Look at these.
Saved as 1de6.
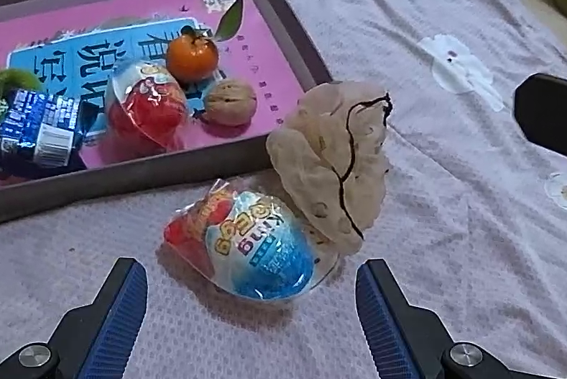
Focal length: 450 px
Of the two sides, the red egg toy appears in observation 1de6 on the left.
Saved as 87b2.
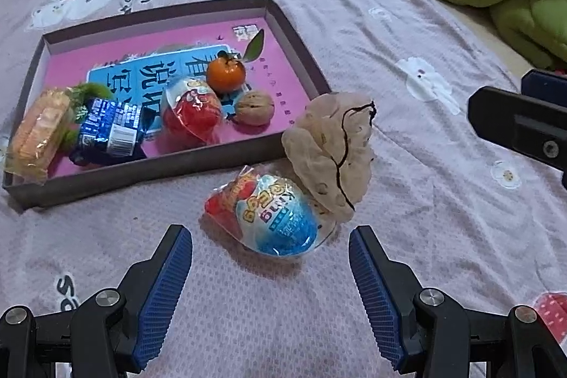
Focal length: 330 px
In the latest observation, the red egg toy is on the left.
